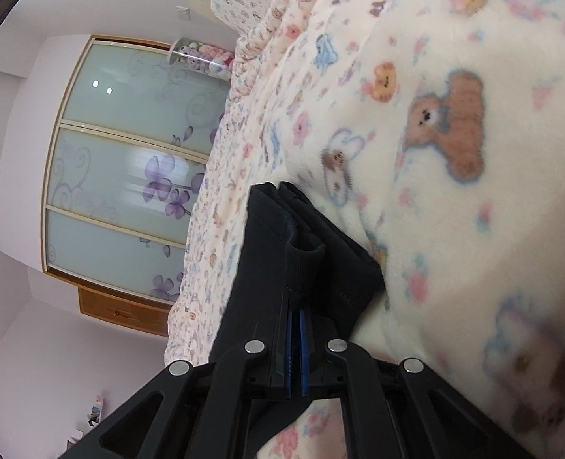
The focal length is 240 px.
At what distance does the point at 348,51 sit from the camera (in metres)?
0.14

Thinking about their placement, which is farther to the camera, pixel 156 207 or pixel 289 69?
pixel 156 207

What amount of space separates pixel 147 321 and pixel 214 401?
144.99 inches

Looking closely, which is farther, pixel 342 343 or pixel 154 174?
pixel 154 174

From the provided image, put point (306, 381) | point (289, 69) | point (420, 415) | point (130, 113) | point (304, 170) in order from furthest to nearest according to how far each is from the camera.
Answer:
point (130, 113) → point (289, 69) → point (304, 170) → point (306, 381) → point (420, 415)

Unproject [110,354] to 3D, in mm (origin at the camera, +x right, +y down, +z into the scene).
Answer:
(-2310, 1609, 2322)

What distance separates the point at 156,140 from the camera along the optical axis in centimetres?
185.3

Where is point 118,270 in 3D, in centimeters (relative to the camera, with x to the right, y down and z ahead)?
(-172.2, 41.3, 211.4)

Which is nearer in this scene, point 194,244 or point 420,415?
point 420,415

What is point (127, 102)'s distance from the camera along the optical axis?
1.64m

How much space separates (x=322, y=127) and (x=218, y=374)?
15.0 centimetres

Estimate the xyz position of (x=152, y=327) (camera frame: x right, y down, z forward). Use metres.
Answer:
(-1.909, 1.404, 2.998)

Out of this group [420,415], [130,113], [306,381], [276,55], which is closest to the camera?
[420,415]

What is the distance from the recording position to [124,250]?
2073 millimetres

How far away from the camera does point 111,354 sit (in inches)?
91.12

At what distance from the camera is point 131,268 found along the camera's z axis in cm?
215.3

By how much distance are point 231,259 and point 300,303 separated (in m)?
0.26

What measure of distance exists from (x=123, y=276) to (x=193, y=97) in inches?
74.48

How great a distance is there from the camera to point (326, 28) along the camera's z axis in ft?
0.58

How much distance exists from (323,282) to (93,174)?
2487mm

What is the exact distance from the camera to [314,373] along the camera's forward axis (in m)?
0.07

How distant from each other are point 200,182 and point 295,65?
201.9 centimetres

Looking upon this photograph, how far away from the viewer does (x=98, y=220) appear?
6.208 ft
